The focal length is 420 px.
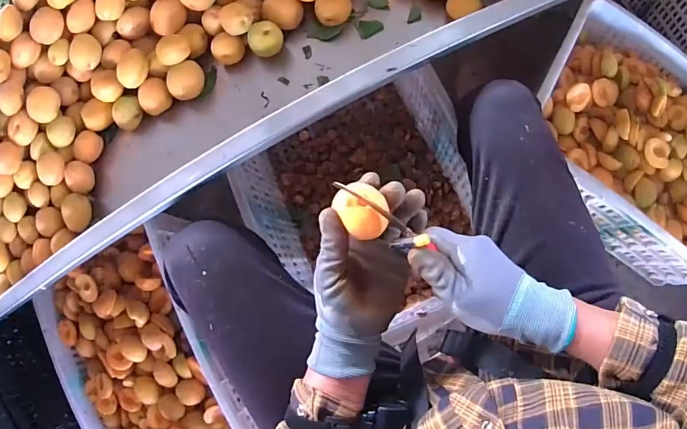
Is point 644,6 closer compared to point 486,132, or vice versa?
point 486,132

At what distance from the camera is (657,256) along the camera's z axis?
2.121 feet

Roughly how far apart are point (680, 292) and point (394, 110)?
855 millimetres

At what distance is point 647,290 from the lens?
80.8 centimetres

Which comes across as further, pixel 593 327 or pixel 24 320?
pixel 24 320

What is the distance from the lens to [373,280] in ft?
1.213

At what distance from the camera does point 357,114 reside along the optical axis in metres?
0.898

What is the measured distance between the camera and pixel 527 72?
33.57 inches

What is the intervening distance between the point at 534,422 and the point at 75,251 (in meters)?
0.521

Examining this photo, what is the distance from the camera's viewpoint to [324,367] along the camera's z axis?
361 millimetres

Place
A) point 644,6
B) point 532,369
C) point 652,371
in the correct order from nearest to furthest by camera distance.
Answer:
point 652,371, point 532,369, point 644,6

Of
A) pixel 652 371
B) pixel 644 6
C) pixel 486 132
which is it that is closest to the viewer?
pixel 652 371

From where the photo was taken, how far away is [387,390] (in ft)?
1.352

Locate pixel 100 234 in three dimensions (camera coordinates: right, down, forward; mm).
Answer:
(-296, 29, 444)

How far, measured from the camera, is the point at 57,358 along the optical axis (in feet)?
2.139

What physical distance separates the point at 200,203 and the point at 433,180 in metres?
0.578

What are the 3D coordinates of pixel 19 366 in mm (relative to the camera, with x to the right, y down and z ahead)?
(-924, 446, 853)

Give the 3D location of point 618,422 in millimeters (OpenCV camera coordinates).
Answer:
(187, 150, 216)

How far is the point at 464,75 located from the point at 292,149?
42.2 cm

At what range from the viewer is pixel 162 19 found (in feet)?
1.550

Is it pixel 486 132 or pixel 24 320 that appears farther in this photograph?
pixel 24 320

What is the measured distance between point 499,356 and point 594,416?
0.147 metres

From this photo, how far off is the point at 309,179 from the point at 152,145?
39.7 centimetres
